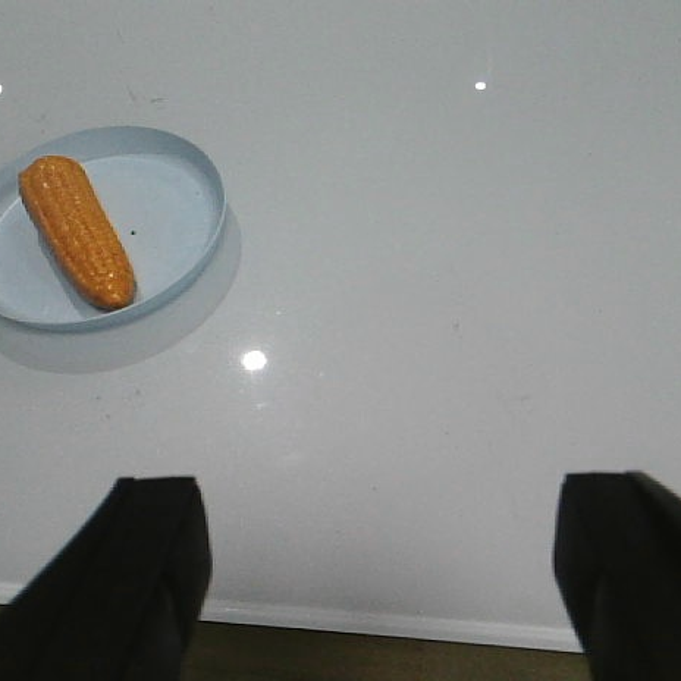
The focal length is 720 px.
What depth does the camera see the corn at? (in meters) A rough figure will do.
0.48

Tell me the width of the corn in the real world. (in meters) A rough figure will do.
0.04

